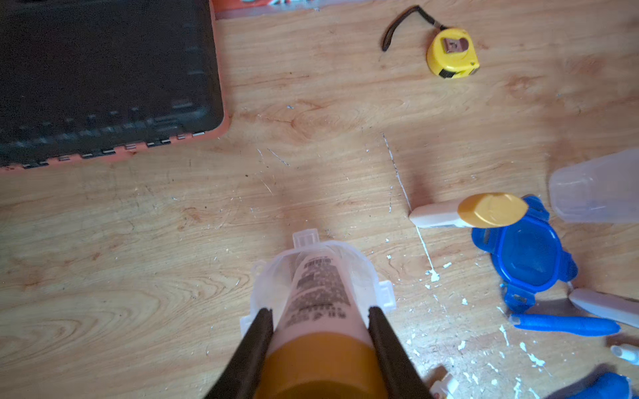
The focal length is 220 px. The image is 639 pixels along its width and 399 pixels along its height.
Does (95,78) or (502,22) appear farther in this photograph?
(502,22)

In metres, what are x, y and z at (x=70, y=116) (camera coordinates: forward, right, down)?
(0.220, -0.248, -0.070)

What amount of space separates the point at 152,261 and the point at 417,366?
1.054 ft

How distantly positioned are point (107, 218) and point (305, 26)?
13.21 inches

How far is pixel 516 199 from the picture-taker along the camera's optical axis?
0.528 feet

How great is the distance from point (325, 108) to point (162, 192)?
22.3 cm

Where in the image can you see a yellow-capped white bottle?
(320,290)

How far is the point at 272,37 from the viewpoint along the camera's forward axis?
0.303 meters

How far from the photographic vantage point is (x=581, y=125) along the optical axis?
0.302 m

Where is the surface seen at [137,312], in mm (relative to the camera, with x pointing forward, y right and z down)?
(249, -207, 124)

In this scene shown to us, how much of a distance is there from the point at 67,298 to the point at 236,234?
0.633 ft

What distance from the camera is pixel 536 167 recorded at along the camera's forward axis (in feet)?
0.955

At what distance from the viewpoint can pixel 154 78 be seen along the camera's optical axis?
0.756 feet

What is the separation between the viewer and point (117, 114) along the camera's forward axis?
22.2cm

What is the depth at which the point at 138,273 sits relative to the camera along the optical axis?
0.255 metres

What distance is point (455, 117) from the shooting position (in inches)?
11.67

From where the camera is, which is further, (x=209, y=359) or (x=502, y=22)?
(x=502, y=22)

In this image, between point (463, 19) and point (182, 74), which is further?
point (463, 19)
